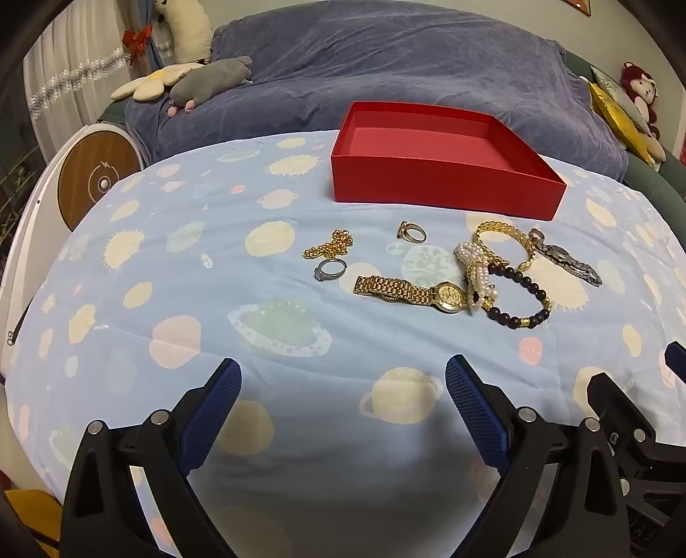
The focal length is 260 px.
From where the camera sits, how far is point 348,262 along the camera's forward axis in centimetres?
19.7

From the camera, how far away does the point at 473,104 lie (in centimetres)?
65.6

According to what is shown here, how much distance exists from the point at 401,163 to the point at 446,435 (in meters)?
0.21

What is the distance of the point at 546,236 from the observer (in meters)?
0.21

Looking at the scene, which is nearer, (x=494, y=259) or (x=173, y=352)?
(x=173, y=352)

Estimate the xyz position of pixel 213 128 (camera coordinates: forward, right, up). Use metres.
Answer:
(0.780, -0.497, 0.603)

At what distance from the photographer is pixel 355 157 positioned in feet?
0.69

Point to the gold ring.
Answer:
(413, 232)

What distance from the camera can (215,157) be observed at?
370 millimetres

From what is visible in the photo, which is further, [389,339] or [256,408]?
[389,339]

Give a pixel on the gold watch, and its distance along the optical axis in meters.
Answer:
(412, 291), 0.172 meters

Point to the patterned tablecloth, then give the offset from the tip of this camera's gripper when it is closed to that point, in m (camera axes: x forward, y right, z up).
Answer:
[172, 258], offset (0.085, -0.166, 0.064)

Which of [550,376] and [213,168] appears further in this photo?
[213,168]

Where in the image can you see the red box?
(442, 189)

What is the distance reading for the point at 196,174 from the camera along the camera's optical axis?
335mm

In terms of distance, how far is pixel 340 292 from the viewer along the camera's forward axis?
179 mm

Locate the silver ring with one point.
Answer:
(330, 268)

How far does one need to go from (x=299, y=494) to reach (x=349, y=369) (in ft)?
0.25

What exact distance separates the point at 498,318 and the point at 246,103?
1009 millimetres

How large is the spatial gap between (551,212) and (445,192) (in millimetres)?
129

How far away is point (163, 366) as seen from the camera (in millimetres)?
146

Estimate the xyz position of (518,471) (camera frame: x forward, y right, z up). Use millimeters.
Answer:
(43, 43, -45)

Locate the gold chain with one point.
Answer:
[329, 248]
